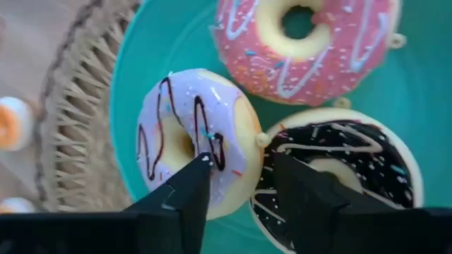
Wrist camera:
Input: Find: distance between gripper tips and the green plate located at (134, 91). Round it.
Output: Approx. 8 centimeters.
